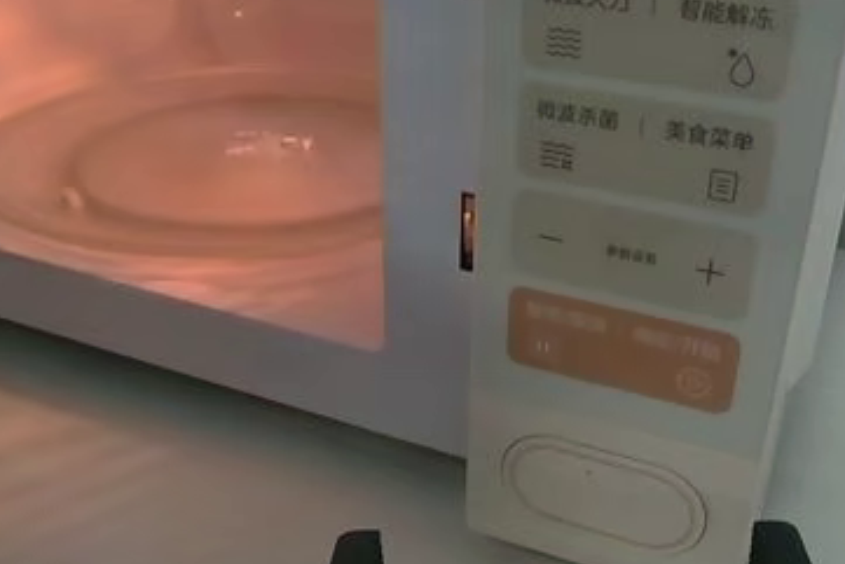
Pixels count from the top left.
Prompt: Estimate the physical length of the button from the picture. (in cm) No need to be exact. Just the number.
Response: 6

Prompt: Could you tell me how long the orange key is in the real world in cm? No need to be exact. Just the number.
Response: 6

